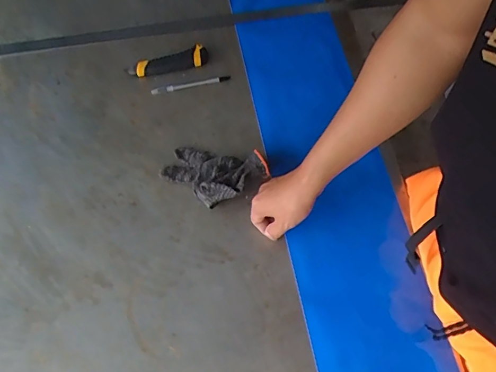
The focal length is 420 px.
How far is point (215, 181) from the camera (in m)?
0.676
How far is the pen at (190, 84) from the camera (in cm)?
79.0
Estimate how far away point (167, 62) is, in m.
0.783
